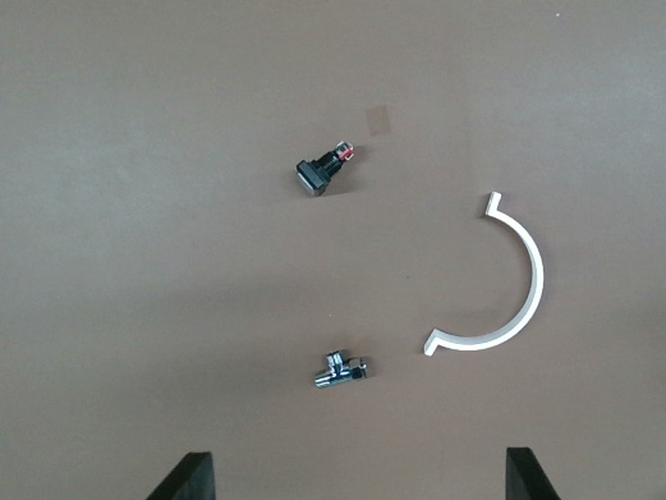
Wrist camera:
From the camera's view, does the curved white plastic strip at (x=468, y=344) add to the count of things on the gripper's right side?
Answer: yes
If the camera had to dodge the curved white plastic strip at (x=468, y=344), which way should it dodge, right or left?
Answer: left
